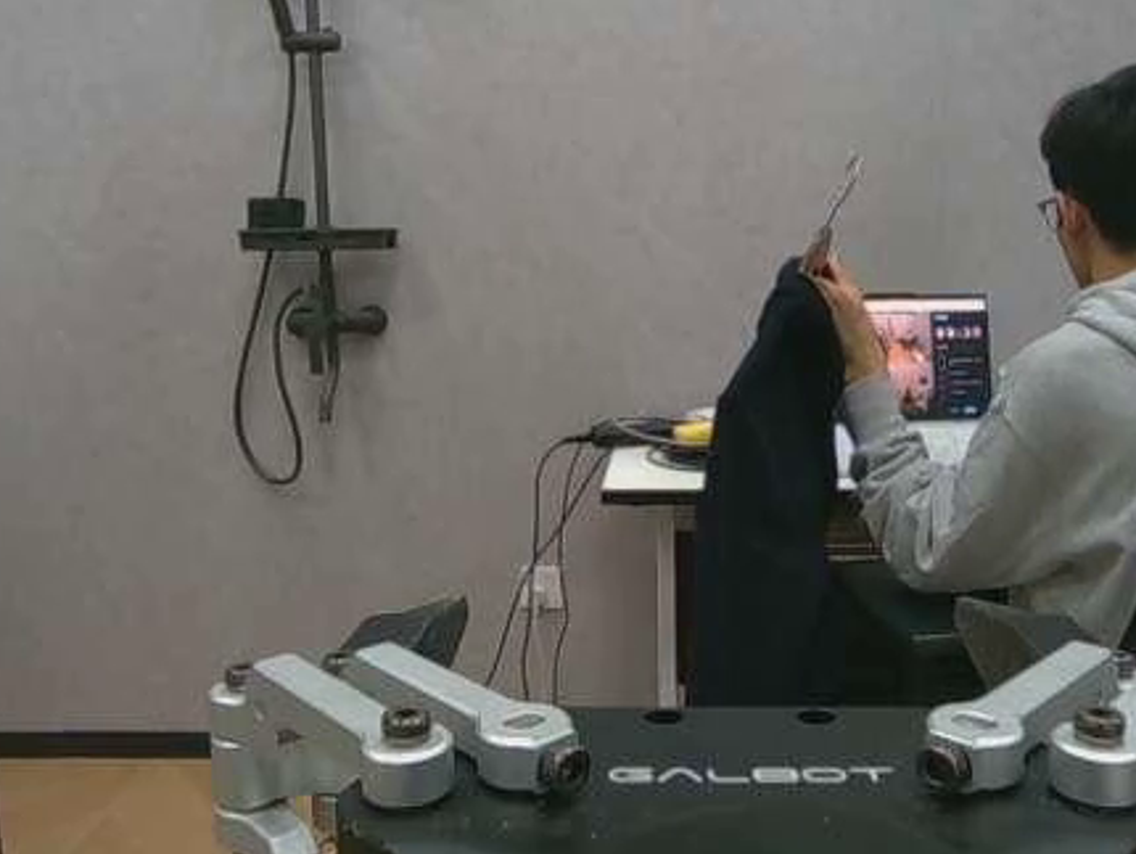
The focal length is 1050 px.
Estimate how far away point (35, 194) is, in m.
2.034
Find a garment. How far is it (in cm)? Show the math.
Location: (762, 598)
Endpoints: (707, 483), (834, 484)
Span in pixels = √((834 − 707)² + (484 − 483)²) = 127 px
Physical span ≈ 13.7 cm
Distance from the camera = focal length × physical span ÷ span in pixels = 1050 × 13.7 ÷ 127 = 113.3 cm
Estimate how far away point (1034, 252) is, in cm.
200.9
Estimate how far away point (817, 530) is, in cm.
109.8
